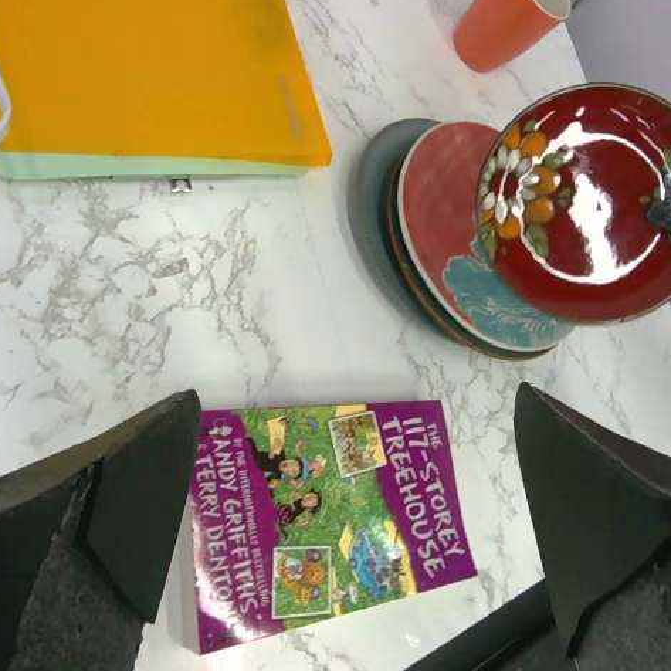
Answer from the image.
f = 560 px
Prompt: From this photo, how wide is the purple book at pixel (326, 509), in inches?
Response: 5.0

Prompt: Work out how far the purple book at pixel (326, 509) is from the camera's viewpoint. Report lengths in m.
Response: 0.349

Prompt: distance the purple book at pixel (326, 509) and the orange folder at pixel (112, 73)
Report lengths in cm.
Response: 31.6

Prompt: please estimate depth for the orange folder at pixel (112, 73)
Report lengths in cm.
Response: 36.1

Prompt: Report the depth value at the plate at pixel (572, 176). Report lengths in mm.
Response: 365

